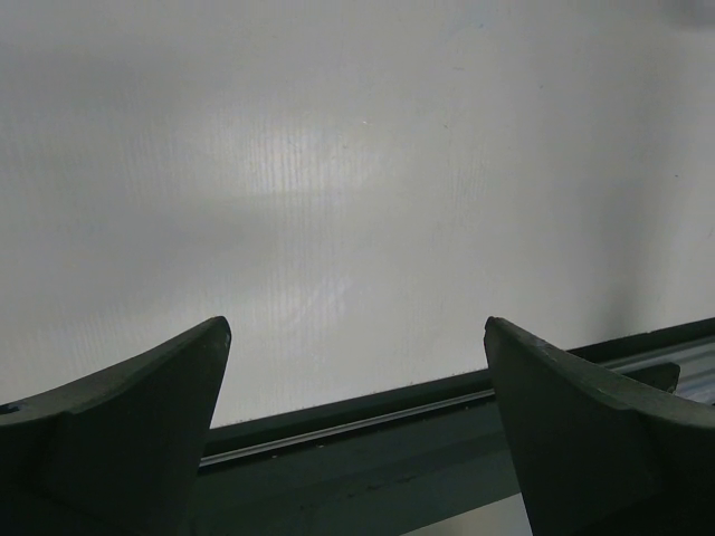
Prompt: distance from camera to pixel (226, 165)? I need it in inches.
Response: Approximately 11.4 inches.

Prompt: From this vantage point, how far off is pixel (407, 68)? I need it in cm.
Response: Approximately 31.9 centimetres.

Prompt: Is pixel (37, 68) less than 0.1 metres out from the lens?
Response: No.

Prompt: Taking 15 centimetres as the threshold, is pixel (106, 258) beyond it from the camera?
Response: Yes.

